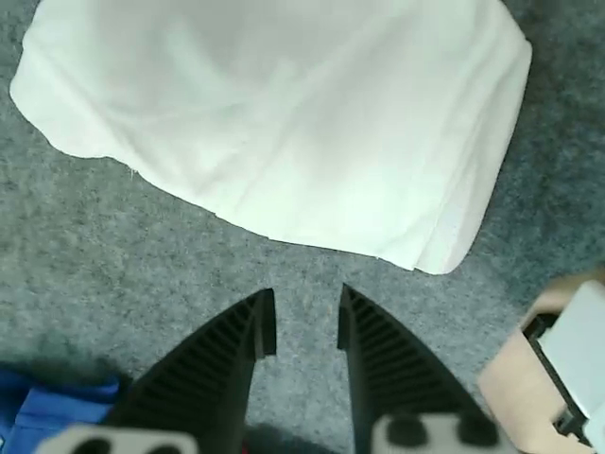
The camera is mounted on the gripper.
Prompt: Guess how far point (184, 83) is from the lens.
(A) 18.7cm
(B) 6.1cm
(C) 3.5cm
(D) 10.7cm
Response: A

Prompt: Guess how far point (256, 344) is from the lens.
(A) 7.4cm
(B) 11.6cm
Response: B

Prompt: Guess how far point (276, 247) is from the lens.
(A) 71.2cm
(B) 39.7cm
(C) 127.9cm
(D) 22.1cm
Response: D

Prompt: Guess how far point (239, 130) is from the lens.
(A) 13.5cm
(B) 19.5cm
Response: B

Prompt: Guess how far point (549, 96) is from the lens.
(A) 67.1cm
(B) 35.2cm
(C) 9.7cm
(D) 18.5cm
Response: D

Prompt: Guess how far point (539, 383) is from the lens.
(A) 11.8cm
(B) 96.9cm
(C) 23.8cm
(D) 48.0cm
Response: C

